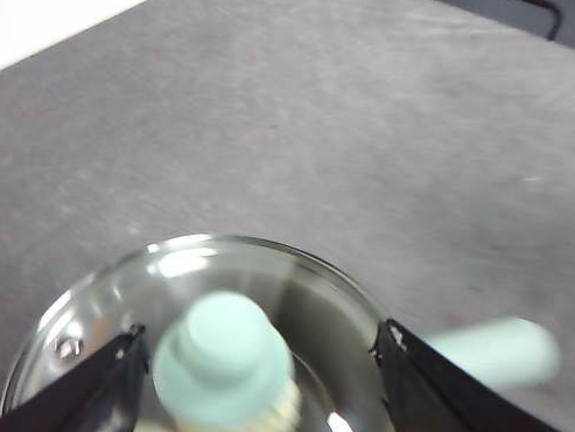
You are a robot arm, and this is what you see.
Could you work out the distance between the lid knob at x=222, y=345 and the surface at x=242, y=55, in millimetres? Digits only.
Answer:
505
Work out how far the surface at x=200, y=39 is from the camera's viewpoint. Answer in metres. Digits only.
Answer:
0.63
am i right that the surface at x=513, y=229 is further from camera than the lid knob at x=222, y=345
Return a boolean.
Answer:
True
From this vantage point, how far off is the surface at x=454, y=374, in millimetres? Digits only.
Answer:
95
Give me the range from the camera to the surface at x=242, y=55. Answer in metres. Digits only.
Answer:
0.62
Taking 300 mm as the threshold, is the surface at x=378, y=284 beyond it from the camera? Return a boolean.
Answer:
True
